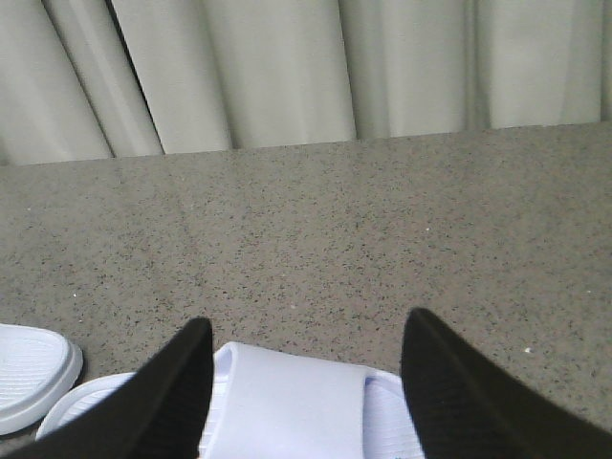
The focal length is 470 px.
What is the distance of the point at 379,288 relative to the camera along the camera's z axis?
383 millimetres

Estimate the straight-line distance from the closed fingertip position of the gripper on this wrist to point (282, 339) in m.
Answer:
0.242

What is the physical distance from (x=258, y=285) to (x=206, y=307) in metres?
0.047

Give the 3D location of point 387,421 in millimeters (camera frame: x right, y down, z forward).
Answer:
(45, 115, 270)

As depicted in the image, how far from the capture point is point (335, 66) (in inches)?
22.10

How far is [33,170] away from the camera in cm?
65.7

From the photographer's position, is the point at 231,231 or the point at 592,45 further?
the point at 592,45

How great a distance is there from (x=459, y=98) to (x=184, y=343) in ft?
1.813

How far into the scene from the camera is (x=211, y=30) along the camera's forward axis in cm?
56.9

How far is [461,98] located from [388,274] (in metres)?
0.294

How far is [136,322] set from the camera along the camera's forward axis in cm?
38.6

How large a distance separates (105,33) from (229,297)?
1.219 feet

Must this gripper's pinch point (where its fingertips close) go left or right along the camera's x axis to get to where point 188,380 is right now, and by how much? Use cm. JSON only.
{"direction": "left", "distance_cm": 2.4}

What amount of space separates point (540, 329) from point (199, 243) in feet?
1.011

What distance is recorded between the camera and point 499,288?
366 millimetres

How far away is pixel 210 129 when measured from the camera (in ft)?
2.031

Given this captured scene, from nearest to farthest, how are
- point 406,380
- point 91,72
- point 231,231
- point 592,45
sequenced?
1. point 406,380
2. point 231,231
3. point 592,45
4. point 91,72

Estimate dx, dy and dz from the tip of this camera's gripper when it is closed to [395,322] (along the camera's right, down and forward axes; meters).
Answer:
(0.063, 0.045, 0.233)

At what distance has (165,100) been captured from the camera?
60.0cm

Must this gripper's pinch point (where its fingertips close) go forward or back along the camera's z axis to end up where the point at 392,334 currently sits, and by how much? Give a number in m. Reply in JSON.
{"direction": "forward", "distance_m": 0.225}

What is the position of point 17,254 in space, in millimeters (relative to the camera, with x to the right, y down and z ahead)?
(-303, 37, 490)

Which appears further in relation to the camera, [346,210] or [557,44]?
[557,44]

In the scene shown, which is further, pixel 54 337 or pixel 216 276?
pixel 216 276

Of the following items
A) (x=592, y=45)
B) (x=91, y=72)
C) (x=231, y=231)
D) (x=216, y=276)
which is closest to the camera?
(x=216, y=276)

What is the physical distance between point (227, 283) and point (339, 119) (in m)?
0.284

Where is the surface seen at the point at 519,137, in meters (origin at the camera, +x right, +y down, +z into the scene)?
(0.250, -0.098, 0.560)

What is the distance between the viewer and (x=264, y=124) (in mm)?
630
